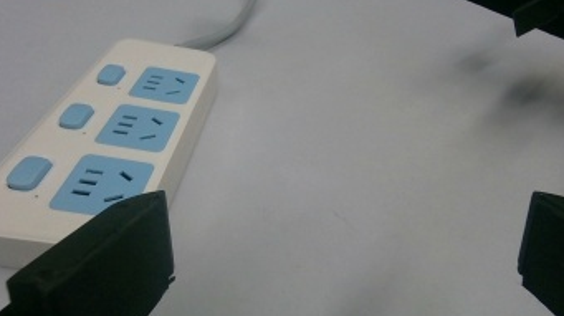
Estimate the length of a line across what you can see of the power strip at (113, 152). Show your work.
Physical span ~ 16.9 cm
Endpoints: (6, 266), (207, 53)
Apparent span = sqrt((207 - 6)**2 + (266 - 53)**2) = 293 px
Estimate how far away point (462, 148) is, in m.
0.281
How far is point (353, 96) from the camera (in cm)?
30.3
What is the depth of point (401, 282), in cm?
19.2
